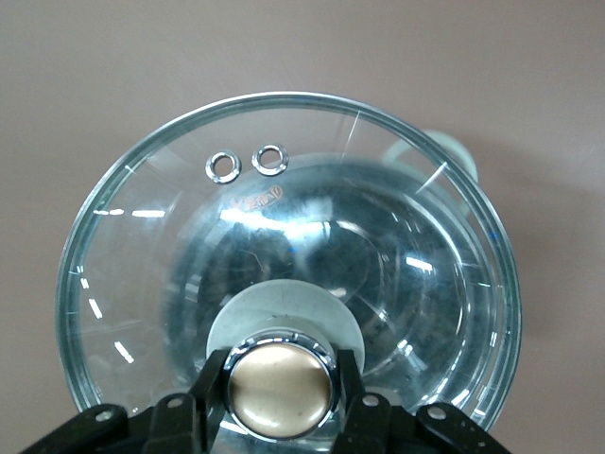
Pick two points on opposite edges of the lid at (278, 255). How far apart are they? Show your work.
Physical size ≈ 22.5 cm
Endpoints: (65, 247), (513, 265)
Apparent size = √((513 - 65)² + (265 - 247)²) = 448 px
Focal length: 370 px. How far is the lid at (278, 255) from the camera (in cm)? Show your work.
Depth = focal length · physical size / apparent size = 370 · 22.5 / 448 = 18.6 cm
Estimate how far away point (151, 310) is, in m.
0.20
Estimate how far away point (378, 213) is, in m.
0.19
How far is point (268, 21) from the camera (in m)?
0.34
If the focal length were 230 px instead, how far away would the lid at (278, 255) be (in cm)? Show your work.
Depth = focal length · physical size / apparent size = 230 · 22.5 / 448 = 11.6 cm
